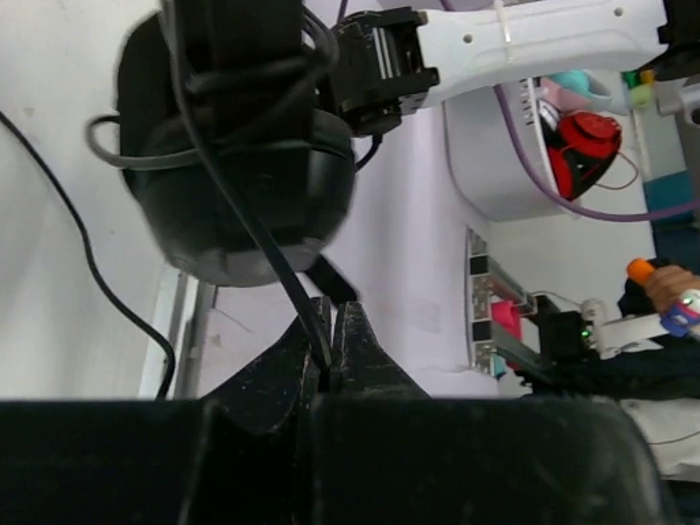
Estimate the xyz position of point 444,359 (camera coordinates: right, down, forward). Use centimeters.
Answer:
(12.6, 12.9, 71.6)

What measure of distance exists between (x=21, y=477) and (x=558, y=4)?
45.0 cm

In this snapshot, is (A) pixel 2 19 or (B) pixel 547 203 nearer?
(A) pixel 2 19

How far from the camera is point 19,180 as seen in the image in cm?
29.0

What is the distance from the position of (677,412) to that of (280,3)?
1.246 metres

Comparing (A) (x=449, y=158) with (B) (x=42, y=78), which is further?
(A) (x=449, y=158)

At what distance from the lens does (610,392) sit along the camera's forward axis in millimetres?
1100

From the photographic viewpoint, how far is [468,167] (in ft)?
2.693

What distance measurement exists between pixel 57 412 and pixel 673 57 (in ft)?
1.577

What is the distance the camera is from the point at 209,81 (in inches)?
6.11

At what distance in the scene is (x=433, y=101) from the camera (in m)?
0.421

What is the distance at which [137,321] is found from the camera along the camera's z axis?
33.7cm

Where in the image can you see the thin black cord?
(280,267)

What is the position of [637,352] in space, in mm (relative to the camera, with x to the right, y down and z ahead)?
(563, 176, 1036)

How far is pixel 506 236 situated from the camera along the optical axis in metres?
1.064

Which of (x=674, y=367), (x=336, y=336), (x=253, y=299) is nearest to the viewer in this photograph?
(x=336, y=336)

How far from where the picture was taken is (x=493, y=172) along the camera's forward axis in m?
0.801

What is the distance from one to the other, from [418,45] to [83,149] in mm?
238
